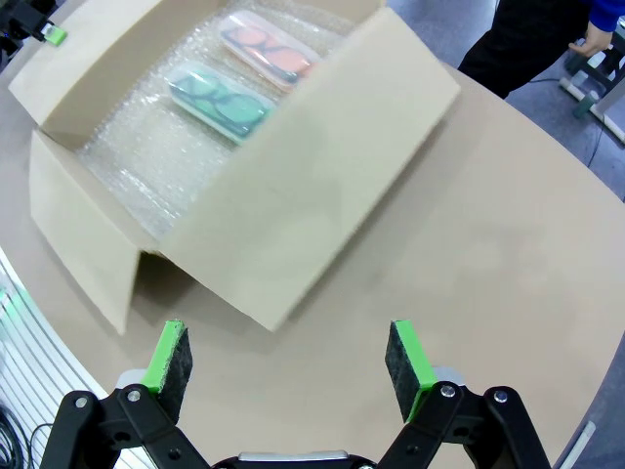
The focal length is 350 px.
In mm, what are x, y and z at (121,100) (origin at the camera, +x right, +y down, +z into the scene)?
(-249, -183, 388)

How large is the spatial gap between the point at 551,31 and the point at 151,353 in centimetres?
91.0

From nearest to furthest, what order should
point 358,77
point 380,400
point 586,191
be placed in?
point 358,77 < point 380,400 < point 586,191

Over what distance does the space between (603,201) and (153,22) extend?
2.053 feet

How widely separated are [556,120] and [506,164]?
1.422 metres

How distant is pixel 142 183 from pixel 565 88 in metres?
1.916

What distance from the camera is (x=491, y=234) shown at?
0.364 metres

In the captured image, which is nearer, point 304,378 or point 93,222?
point 93,222

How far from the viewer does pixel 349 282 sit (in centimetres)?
36.2

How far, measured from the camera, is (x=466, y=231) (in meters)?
0.366

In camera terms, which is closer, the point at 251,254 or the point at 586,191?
the point at 251,254

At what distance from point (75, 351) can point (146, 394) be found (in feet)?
1.270

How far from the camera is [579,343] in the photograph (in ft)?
1.080

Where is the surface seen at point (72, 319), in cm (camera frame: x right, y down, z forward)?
(-30.7, 9.9, 37.0)

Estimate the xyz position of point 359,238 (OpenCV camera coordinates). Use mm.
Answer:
(49, -2, 371)

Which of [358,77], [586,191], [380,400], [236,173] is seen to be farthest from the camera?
[586,191]

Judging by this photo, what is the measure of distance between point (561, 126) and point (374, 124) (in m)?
1.588

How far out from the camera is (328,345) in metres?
0.349

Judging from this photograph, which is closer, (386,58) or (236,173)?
(236,173)

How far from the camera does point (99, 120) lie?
380mm

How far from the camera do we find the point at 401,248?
366 mm

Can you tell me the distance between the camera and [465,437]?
9.0 cm

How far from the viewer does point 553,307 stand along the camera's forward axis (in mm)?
341
